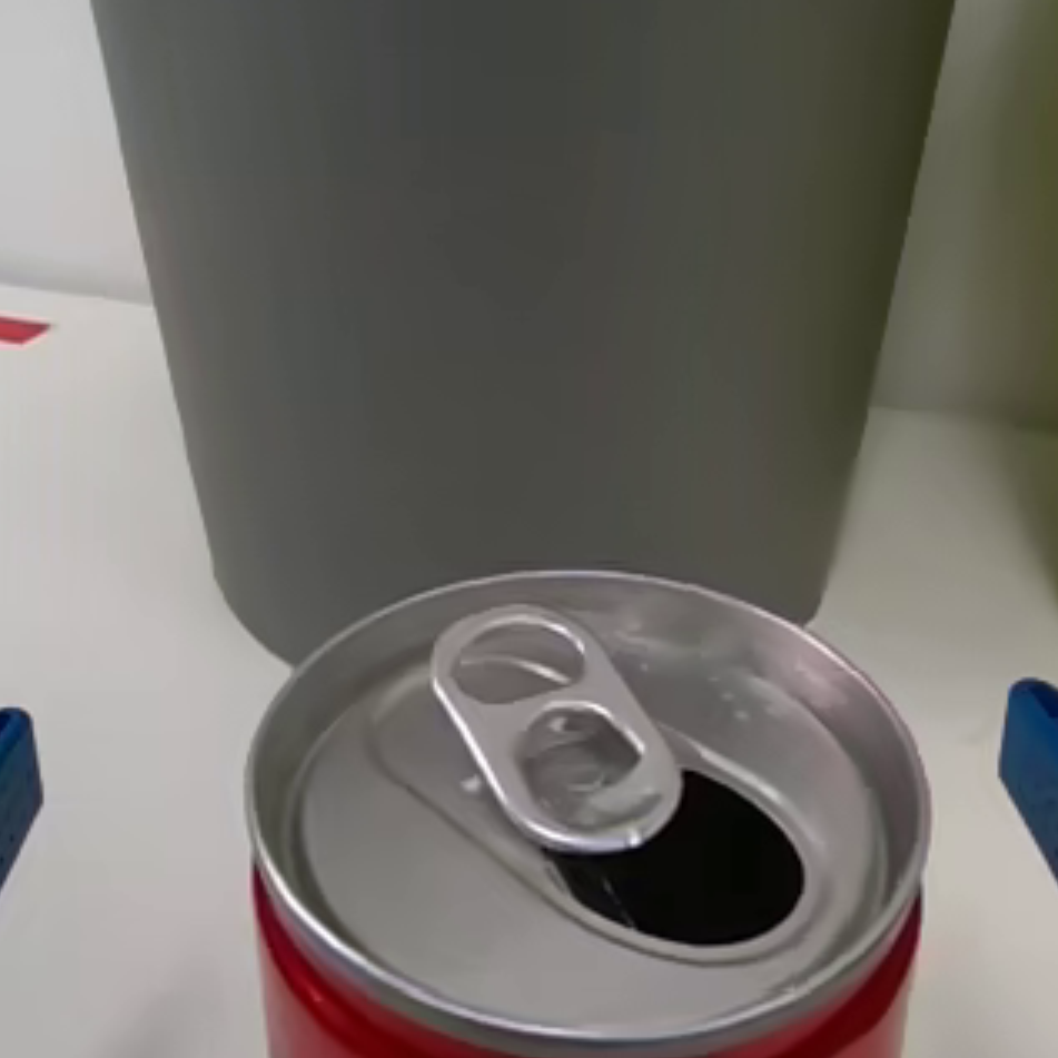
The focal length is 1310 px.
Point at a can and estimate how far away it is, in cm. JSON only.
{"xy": [585, 992], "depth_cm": 8.2}
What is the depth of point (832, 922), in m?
0.09
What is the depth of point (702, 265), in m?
0.23
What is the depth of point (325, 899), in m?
0.09
